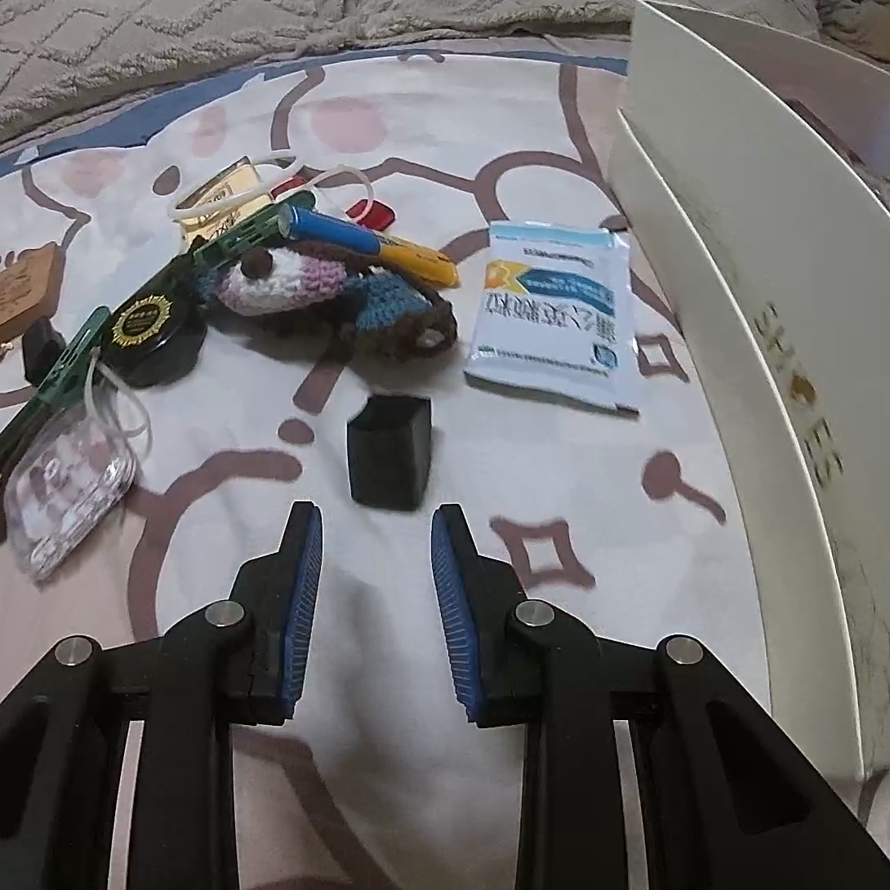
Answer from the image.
What would you say the width of the crocheted toy at x=302, y=287 is, in millimetres? Just the number.
=> 28
Which one is more in the foreground, the small black open-topped cap at x=389, y=438 or the crocheted toy at x=302, y=287?
=> small black open-topped cap
How far apart, point to point, are the small black open-topped cap at x=389, y=438 and the crocheted toy at x=302, y=287, in millimetres? Just the number.
=> 66
